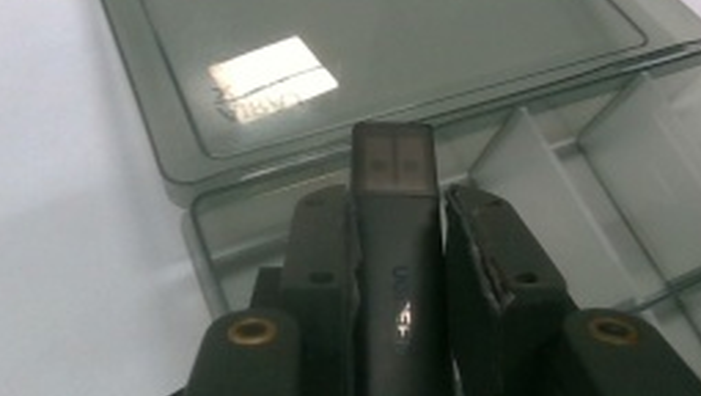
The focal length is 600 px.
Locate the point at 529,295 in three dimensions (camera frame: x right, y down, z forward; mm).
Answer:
(22, 12, 74)

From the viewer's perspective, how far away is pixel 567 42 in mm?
247

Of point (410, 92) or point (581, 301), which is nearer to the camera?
point (581, 301)

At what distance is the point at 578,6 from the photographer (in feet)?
0.846

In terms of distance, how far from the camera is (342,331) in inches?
2.99

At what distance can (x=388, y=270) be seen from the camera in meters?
0.097

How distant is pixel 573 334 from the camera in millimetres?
70

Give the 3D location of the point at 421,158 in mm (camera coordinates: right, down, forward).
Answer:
(14, -8, 116)

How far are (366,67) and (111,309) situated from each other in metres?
0.121

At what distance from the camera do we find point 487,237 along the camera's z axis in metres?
0.087

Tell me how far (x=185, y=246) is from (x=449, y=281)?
0.348 feet

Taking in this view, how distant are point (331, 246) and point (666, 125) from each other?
145mm

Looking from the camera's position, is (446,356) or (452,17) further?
(452,17)

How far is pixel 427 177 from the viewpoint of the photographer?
112 millimetres

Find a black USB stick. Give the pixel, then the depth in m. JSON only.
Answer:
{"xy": [397, 295], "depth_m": 0.094}

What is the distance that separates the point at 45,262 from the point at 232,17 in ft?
0.352

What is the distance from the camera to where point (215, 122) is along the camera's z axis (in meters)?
0.198
